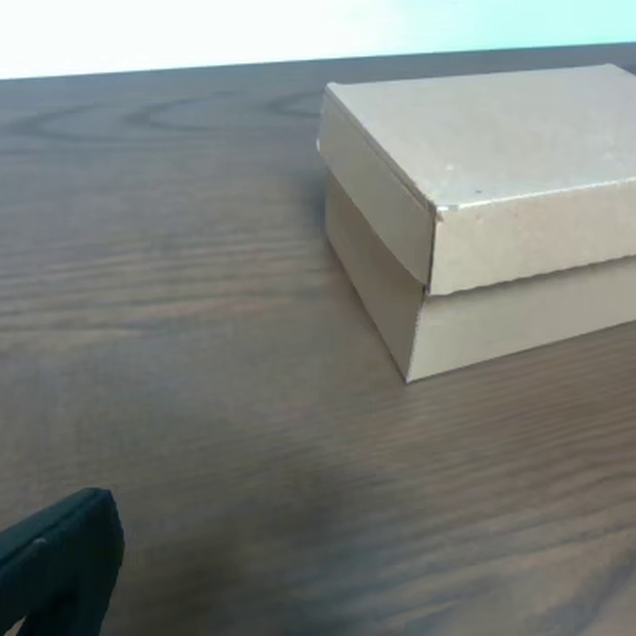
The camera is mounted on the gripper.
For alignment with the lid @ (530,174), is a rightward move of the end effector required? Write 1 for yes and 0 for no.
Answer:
1
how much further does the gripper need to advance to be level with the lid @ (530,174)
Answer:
roughly 17.4 cm
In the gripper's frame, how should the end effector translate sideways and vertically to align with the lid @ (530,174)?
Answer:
6.4 cm right, 2.1 cm up
